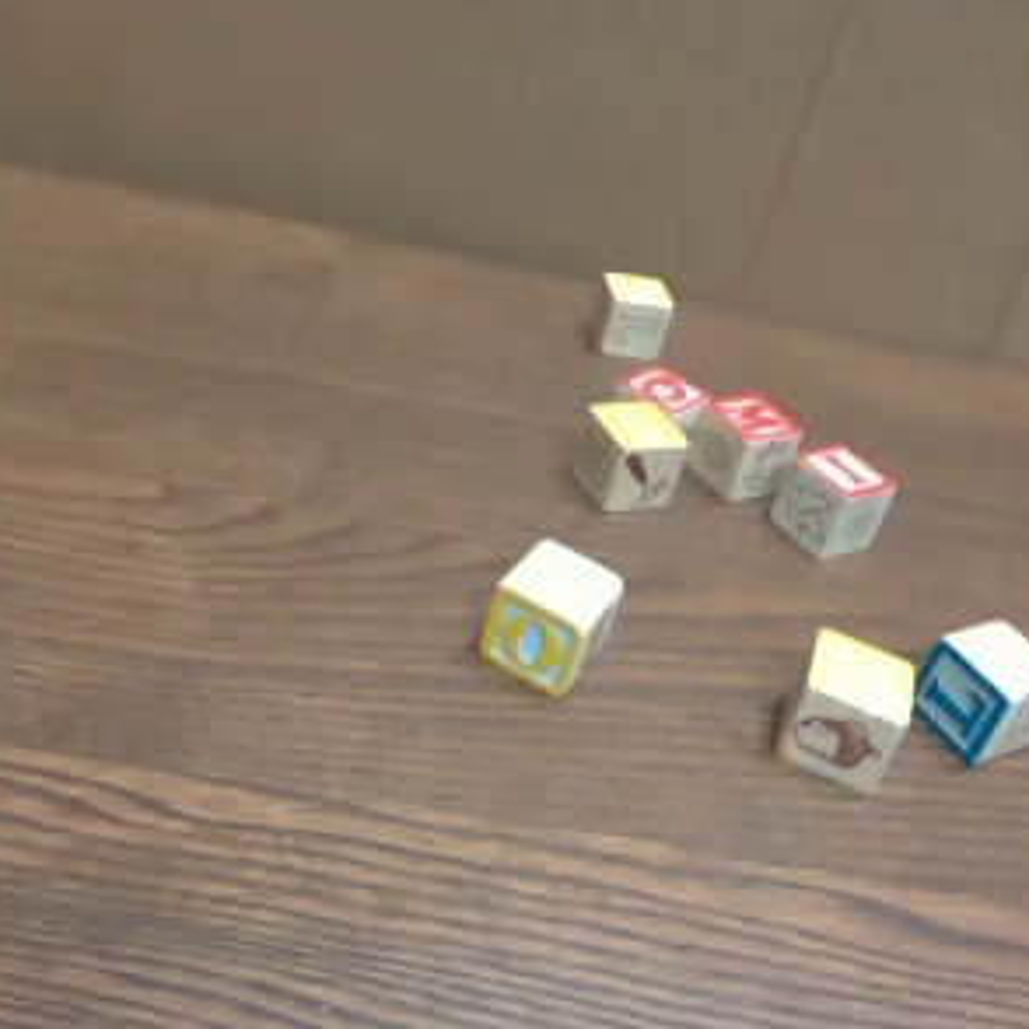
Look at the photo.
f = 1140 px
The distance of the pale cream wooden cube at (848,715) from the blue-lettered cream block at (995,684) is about 5.4 cm.
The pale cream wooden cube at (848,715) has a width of 3.0 cm.
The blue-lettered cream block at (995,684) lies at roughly 34.1 cm from the camera.
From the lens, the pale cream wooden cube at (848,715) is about 32.4 cm away.
